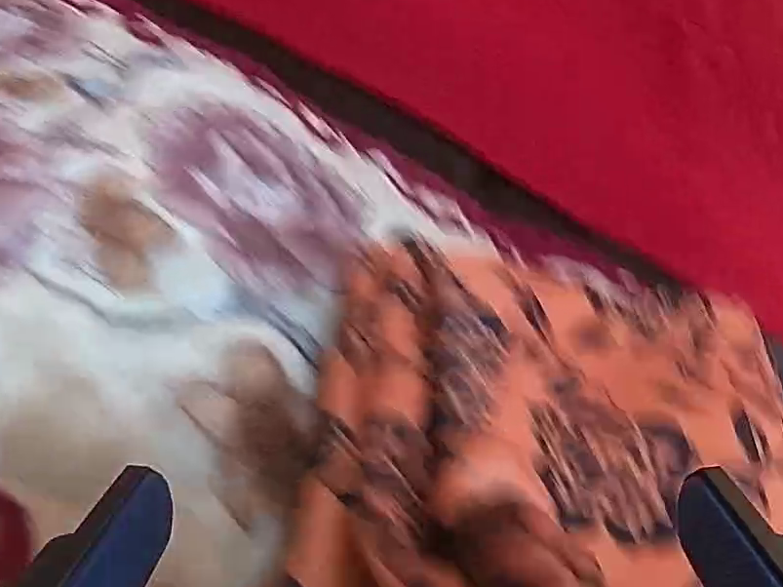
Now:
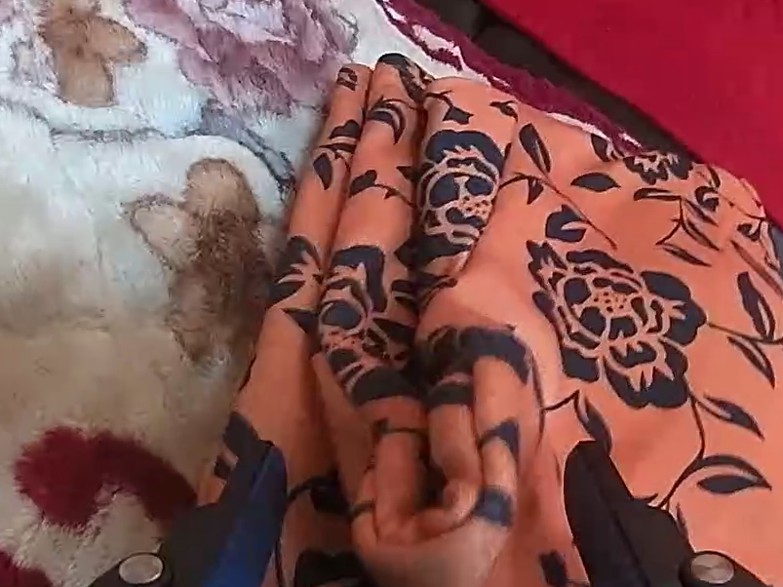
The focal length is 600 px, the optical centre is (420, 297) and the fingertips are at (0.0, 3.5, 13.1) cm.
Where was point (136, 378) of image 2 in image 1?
[193, 548]
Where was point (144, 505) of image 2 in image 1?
out of view
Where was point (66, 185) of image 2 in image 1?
[115, 368]
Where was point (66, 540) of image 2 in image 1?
out of view
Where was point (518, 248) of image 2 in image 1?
[522, 410]
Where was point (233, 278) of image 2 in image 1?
[274, 455]
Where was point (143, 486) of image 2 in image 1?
out of view
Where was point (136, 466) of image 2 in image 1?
out of view
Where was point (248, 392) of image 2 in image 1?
[295, 555]
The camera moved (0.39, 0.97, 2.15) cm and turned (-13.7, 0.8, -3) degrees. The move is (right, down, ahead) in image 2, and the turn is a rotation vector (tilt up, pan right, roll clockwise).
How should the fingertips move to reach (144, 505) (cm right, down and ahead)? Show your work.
Same point in image 1: out of view, so can't triangulate
Depth by eye: about 13.6 cm
Right of the camera: about -7.1 cm
Down from the camera: about 5.4 cm
From the fingertips = (right, down, depth) - fingertips = (-7.1, 5.4, 13.6) - (0.0, 3.5, 13.1) = (-7.1, 1.9, 0.5) cm
Between the fingers? no
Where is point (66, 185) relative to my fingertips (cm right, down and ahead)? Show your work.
Same point in image 1: (115, 368)
Lens distortion: too large to triangulate
Depth by eye: about 15.7 cm
Right of the camera: about -10.7 cm
Down from the camera: about -3.4 cm
From the fingertips = (right, down, depth) - fingertips = (-10.7, -3.4, 15.7) - (0.0, 3.5, 13.1) = (-10.7, -6.9, 2.6) cm
Between the fingers? no
